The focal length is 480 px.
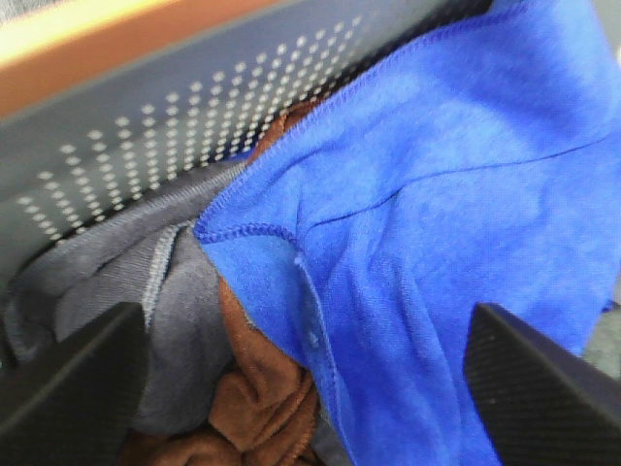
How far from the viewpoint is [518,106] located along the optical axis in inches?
9.87

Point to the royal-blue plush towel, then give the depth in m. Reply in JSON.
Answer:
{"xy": [446, 223], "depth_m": 0.245}

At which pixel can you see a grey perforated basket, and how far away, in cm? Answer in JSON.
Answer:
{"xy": [195, 108], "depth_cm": 20.2}

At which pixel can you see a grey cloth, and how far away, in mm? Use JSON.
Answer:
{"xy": [127, 282], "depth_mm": 224}

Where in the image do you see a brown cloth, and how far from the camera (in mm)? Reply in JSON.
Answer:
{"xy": [263, 409], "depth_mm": 240}

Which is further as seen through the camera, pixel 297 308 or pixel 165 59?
pixel 297 308

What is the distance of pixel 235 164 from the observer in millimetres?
271

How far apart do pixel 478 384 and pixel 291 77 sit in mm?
169

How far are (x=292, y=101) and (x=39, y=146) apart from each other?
14.1 centimetres

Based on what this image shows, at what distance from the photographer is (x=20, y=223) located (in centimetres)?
19.2

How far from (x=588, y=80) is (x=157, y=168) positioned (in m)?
0.212

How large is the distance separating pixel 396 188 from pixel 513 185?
0.062 meters

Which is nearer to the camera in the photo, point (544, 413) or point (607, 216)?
point (544, 413)

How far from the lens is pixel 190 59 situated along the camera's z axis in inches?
6.58

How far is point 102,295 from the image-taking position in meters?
0.221

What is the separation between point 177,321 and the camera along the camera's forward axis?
22.7cm

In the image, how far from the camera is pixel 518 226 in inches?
9.82

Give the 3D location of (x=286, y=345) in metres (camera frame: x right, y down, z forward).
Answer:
(-0.011, 0.067, 0.241)

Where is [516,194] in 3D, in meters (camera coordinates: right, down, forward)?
(0.110, -0.009, 0.255)

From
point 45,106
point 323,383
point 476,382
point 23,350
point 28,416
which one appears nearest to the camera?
point 28,416

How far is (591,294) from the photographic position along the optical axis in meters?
0.257
